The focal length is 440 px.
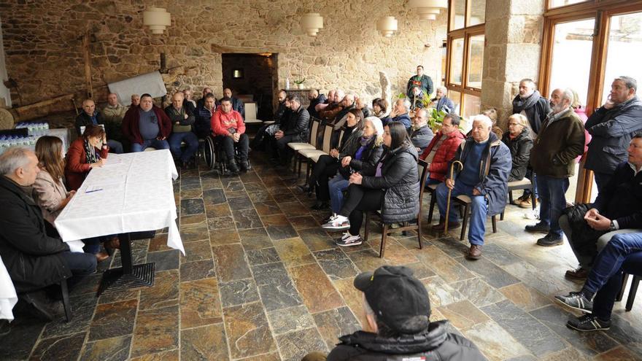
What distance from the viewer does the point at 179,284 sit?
132 inches

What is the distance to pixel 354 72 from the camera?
405 inches

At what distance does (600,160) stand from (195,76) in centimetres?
769

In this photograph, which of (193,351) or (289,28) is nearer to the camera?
(193,351)

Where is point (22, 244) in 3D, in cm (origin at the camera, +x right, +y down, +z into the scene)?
(-177, 38, 261)

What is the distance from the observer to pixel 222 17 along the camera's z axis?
30.0 ft

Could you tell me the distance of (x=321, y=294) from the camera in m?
3.18

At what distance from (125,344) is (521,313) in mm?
2505

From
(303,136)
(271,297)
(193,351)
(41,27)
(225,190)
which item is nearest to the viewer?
(193,351)

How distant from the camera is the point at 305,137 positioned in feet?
22.8

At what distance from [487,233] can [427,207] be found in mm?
926

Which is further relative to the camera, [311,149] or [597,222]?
[311,149]

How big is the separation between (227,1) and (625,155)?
784cm

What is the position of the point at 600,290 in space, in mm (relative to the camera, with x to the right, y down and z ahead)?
(1745, 689, 2746)

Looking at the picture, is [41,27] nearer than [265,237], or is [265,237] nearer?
[265,237]

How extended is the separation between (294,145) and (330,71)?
4.14 m

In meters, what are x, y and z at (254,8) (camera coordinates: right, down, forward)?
(-1.39, -3.64, 9.27)

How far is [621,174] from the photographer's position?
3000mm

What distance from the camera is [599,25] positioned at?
4379 mm

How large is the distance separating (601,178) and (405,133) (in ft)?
5.87

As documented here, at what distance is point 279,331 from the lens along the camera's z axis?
2.74m

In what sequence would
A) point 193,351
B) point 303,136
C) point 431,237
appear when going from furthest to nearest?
point 303,136, point 431,237, point 193,351

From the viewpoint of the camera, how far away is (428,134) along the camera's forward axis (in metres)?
5.15
